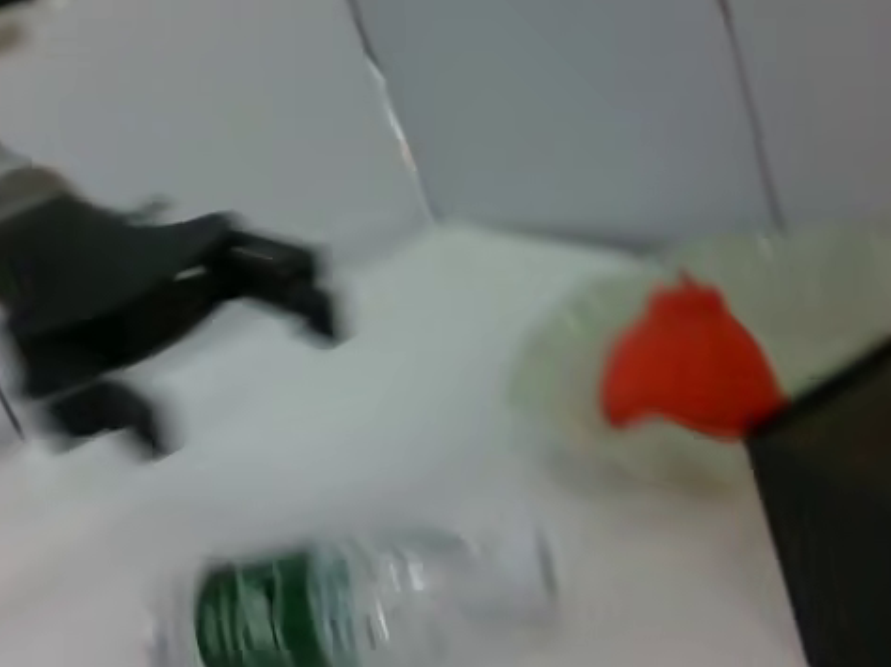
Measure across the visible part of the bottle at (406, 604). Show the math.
True size ≈ 17.2 cm
Opposite edges: (160, 604), (555, 604)
Size in the image = 555 − 160 = 395 px
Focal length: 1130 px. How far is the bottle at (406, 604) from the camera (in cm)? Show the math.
Distance = focal length × true size ÷ size in the image = 1130 × 17.2 ÷ 395 = 49.2 cm
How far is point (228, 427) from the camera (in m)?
0.79
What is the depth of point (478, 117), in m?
0.93
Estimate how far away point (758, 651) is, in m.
0.44
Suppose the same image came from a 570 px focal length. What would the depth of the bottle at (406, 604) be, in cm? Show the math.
Distance = focal length × true size ÷ size in the image = 570 × 17.2 ÷ 395 = 24.8 cm
